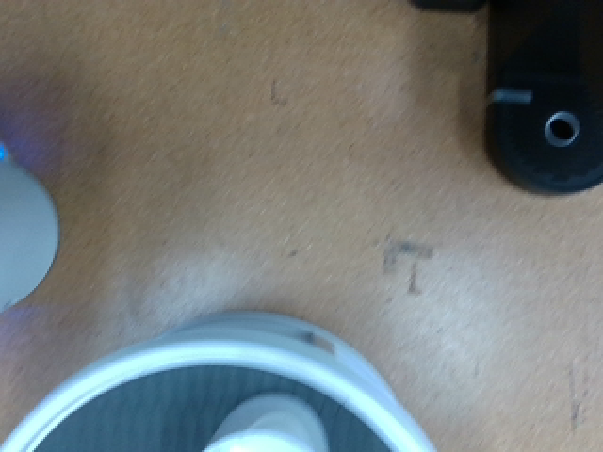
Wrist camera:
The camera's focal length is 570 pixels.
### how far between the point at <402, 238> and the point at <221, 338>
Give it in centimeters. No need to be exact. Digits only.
24

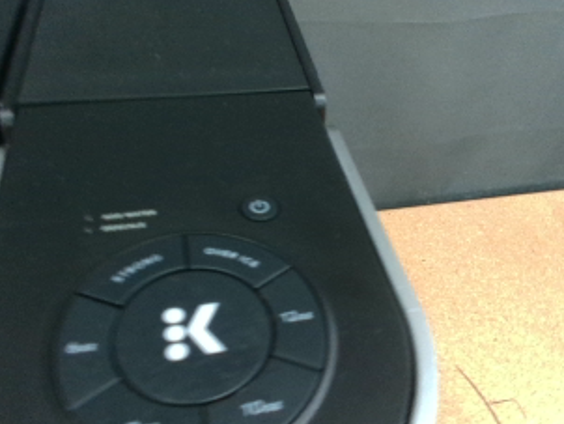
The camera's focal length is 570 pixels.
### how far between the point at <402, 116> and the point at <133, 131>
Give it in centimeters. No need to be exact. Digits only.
42

